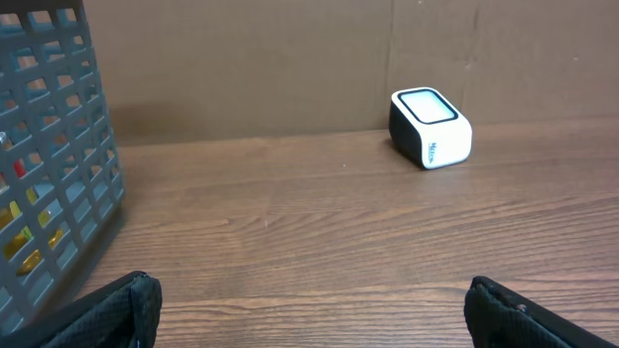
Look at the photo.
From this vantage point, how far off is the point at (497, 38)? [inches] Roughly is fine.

22

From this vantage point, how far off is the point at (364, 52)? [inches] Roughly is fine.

22

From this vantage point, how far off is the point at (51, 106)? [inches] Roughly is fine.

10

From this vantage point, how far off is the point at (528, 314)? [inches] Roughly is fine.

3

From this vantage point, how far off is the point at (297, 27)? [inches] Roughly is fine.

21

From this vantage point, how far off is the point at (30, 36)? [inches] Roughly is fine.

9

